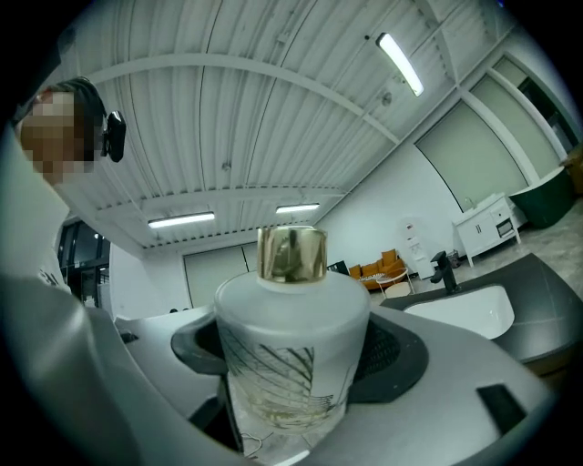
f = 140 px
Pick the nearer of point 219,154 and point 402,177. point 219,154
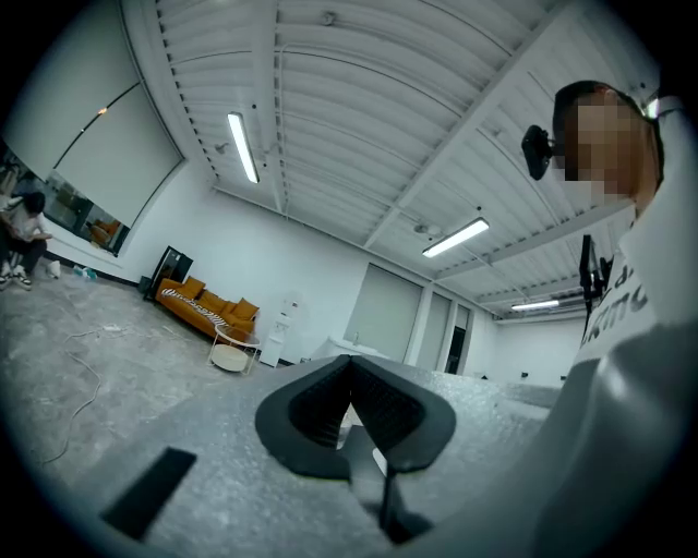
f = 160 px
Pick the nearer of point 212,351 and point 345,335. point 212,351
